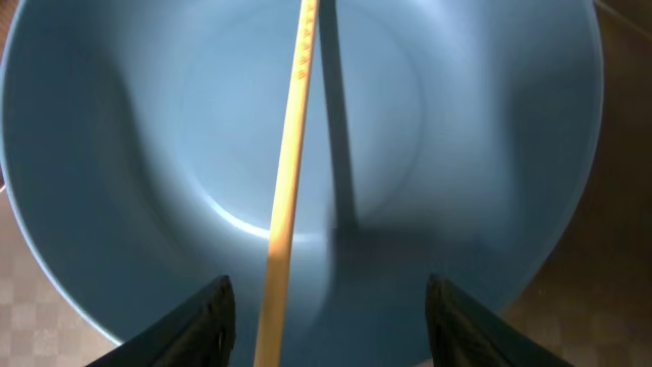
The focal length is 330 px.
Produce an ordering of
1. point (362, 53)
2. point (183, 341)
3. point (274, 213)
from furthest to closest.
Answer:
1. point (362, 53)
2. point (274, 213)
3. point (183, 341)

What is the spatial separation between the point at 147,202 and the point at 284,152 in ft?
0.253

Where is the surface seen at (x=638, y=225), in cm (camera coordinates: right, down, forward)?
(13.1, 1.8, 13.7)

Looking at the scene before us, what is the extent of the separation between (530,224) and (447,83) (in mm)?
69

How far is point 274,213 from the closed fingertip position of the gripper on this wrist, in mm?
31

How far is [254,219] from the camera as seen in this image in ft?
0.495

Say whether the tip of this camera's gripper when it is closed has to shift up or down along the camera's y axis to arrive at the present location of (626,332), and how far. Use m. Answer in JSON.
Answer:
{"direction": "down", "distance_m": 0.026}

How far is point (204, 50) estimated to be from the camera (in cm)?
15.9

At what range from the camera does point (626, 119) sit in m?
0.142

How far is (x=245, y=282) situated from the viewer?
0.139m

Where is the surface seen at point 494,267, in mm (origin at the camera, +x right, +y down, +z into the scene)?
(58, 29, 111)

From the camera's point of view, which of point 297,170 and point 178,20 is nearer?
point 297,170

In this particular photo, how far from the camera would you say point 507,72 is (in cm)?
12.9

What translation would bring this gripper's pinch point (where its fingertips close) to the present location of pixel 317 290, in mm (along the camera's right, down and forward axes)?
(-2, 11, 44)

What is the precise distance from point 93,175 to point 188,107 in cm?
5.1

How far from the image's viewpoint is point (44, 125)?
12.6cm

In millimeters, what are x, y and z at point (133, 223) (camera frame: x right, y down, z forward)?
(-80, 18, 140)

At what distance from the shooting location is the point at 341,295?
0.134 metres

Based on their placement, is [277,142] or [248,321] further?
[277,142]

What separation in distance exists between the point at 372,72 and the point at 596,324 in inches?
5.58

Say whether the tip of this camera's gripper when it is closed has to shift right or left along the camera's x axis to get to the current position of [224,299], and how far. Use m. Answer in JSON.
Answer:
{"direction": "left", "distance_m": 0.027}

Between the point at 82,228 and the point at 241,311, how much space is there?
0.225ft

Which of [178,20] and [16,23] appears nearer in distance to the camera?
[16,23]

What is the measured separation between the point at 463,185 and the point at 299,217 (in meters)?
0.072

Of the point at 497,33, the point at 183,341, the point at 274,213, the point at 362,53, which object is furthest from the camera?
the point at 362,53

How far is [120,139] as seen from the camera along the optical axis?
0.147 meters

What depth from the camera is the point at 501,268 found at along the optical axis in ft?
0.356
